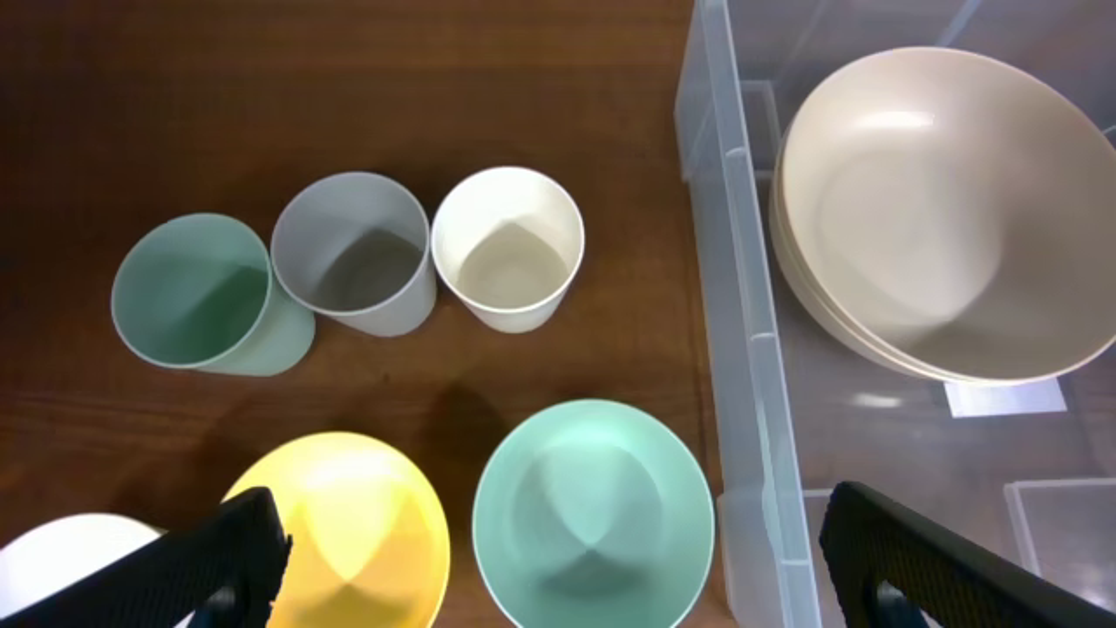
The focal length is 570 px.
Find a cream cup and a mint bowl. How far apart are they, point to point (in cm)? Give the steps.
Cream cup: at (508, 248), depth ~ 35.9 cm
Mint bowl: at (593, 513), depth ~ 32.4 cm
Gap across the image ~ 16.4 cm
Depth gap = 35.9 - 32.4 = 3.5 cm
Distance = sqrt(gap across the image**2 + depth gap**2) = sqrt(16.4**2 + 3.5**2) = 16.8 cm
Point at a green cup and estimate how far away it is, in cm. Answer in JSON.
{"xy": [192, 292], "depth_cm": 31.3}
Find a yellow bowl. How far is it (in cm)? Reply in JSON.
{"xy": [340, 534], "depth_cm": 31.6}
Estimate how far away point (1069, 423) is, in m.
0.344
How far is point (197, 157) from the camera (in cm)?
38.7
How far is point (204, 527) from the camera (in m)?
0.076
